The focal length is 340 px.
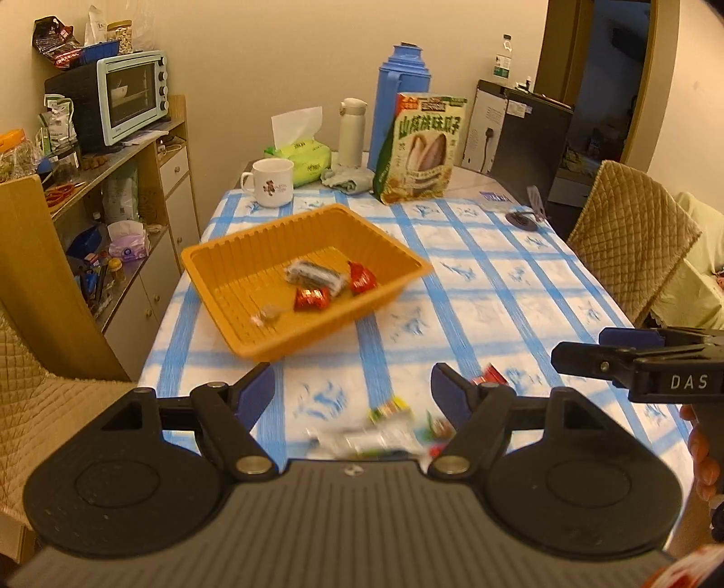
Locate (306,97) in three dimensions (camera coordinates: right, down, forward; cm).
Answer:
(-18.9, -75.6, 119.7)

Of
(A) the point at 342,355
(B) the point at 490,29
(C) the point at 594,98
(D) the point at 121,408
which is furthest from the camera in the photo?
(C) the point at 594,98

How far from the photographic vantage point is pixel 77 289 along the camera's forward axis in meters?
0.620

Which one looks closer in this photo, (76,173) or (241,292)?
(241,292)

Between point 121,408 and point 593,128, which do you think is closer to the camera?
point 121,408

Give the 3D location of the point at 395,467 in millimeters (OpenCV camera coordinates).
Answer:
(8, 36, 60)

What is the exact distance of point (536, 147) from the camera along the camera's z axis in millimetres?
1042

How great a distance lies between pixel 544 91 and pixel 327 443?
311.1 centimetres

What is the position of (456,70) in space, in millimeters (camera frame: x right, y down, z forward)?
(420, -879, 1124)

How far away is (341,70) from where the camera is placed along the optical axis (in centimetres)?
112.9

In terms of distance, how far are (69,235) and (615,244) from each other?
6.221 ft

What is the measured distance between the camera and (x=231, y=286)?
1.526 ft

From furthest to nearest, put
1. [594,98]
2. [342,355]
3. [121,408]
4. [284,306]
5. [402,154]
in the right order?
[594,98], [402,154], [284,306], [342,355], [121,408]

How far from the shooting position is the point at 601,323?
1.567 feet

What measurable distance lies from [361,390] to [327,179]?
55.3 cm

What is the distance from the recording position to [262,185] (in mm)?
622

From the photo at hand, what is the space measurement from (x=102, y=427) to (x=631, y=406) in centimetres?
56.2

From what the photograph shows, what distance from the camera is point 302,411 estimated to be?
32.9cm

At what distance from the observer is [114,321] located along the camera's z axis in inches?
31.23

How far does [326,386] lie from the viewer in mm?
356

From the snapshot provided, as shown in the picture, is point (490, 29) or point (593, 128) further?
point (593, 128)

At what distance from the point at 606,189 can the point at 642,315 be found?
435mm

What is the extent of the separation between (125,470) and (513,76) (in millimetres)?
1587
